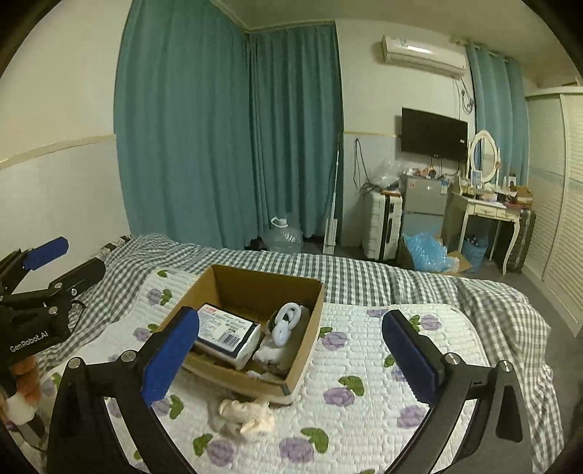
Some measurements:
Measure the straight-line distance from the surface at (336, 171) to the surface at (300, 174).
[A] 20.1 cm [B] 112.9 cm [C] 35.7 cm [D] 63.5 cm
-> C
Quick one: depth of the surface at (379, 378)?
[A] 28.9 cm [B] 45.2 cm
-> A
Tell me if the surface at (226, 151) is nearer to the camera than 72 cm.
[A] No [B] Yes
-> A
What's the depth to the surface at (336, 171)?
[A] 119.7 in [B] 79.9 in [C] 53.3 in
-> B
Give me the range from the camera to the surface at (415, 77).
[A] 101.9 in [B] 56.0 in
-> B
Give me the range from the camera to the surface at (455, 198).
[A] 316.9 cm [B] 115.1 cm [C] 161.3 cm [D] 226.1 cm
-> C
